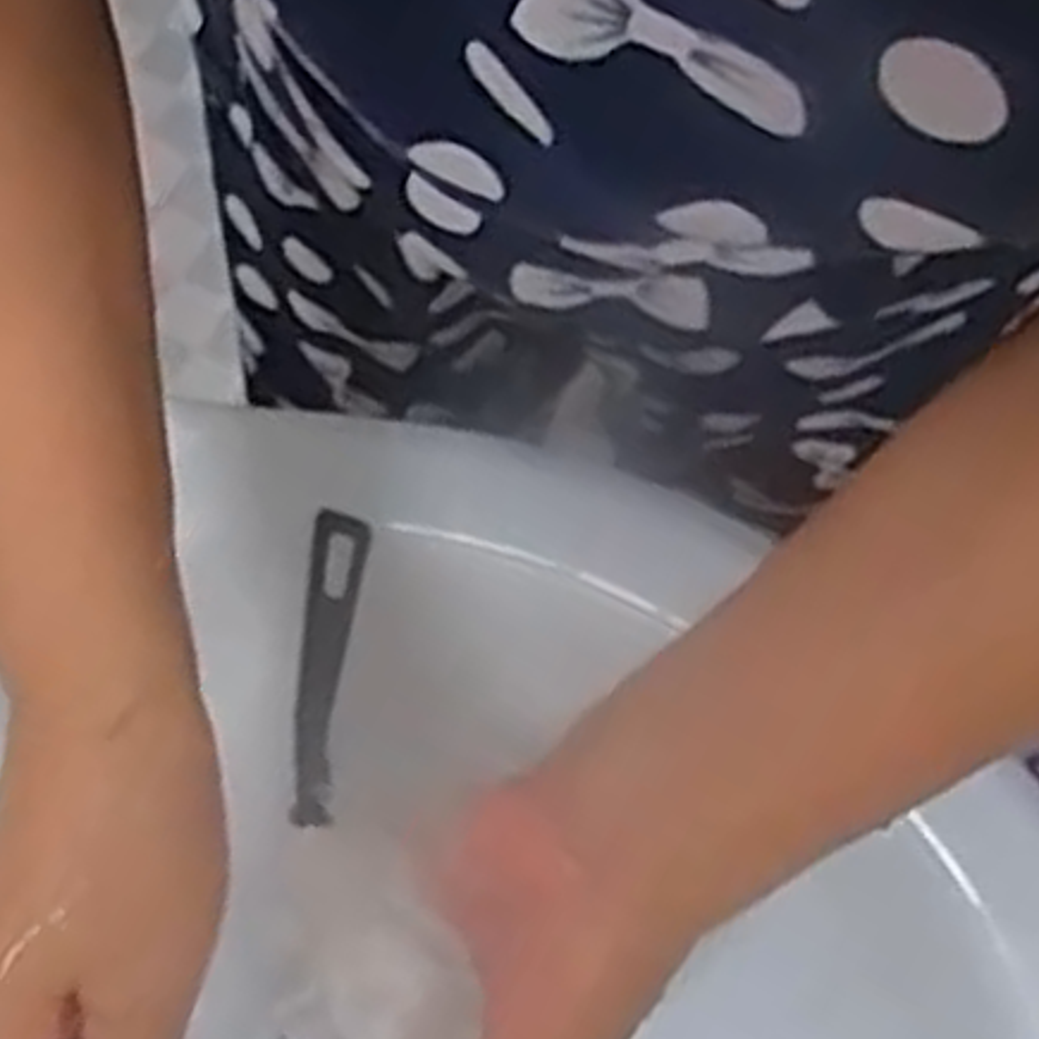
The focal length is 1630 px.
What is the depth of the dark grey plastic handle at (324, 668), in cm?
53.1
